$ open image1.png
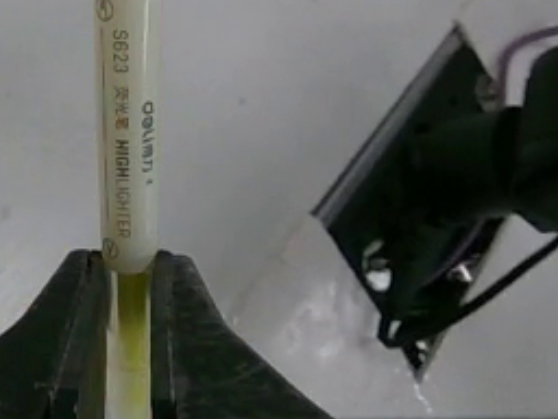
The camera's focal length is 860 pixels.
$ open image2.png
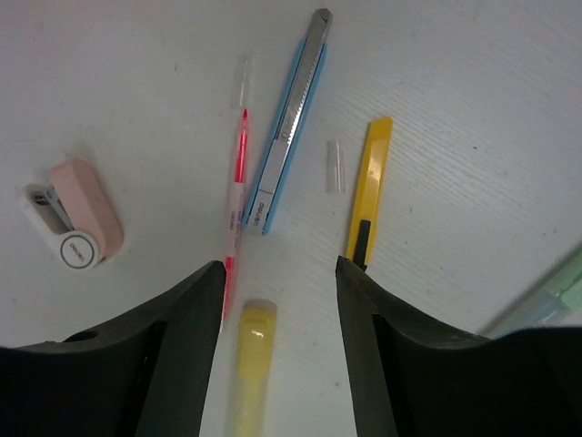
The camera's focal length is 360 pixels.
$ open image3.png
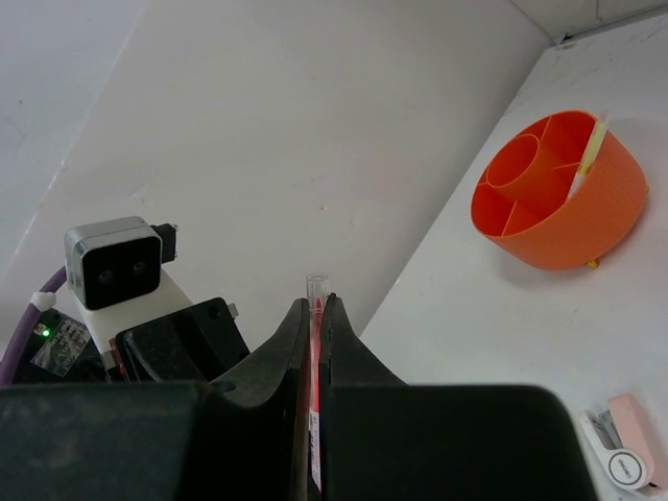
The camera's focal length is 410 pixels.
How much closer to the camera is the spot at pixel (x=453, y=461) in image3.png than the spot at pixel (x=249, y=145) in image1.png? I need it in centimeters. 41.2 centimeters.
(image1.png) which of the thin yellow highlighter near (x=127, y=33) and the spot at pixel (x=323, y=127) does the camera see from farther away The spot at pixel (x=323, y=127).
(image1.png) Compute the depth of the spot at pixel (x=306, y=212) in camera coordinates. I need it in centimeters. Approximately 46.7 centimeters.
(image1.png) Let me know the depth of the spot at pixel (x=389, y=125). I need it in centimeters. Approximately 52.5 centimeters.
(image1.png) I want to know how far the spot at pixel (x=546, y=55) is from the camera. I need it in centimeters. Approximately 45.9 centimeters.
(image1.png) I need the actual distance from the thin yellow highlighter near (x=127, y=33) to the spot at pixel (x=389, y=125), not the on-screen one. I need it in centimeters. Approximately 41.2 centimeters.
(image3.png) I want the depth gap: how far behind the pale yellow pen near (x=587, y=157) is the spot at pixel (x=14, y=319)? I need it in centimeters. Approximately 29.7 centimeters.
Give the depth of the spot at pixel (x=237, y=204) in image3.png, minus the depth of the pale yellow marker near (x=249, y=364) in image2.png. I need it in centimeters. 42.9 centimeters.
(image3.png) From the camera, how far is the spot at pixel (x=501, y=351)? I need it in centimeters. Approximately 45.1 centimeters.
